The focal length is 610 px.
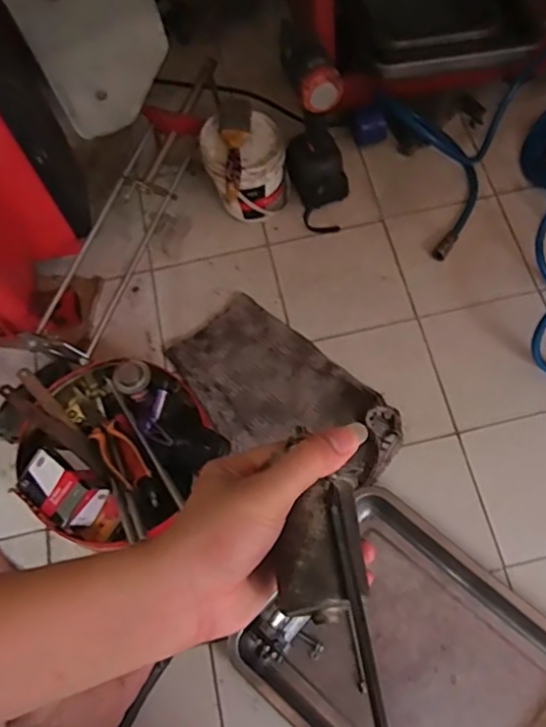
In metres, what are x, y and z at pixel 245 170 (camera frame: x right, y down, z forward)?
(-0.038, -0.286, 0.958)

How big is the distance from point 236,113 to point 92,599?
2.835 ft

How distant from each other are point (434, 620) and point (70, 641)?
573 mm

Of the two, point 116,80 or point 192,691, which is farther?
point 116,80

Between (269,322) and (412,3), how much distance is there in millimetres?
678

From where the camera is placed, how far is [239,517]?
0.302 metres

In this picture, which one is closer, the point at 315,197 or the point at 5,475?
the point at 5,475

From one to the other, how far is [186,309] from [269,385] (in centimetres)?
19.5

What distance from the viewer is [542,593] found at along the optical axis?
0.734 meters

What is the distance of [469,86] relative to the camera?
1.150 meters

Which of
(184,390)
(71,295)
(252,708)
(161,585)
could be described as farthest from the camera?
(71,295)

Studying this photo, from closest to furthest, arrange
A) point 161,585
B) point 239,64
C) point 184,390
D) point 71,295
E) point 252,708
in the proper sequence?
point 161,585 < point 252,708 < point 184,390 < point 71,295 < point 239,64

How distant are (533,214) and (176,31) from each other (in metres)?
0.759

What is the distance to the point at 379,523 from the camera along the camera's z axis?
0.794 meters

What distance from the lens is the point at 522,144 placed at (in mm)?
1087

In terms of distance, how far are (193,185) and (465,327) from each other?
53.9 cm

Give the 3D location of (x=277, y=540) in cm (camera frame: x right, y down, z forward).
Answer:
(0.3, 9.5, 31.8)

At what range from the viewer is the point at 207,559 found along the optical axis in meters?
0.297

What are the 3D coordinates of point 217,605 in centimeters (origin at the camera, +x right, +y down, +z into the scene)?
(-2.8, 12.5, 30.5)

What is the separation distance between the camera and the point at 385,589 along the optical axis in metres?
0.758

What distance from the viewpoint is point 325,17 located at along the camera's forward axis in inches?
35.26

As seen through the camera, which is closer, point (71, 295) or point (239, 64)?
point (71, 295)

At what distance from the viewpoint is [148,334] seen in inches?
39.04
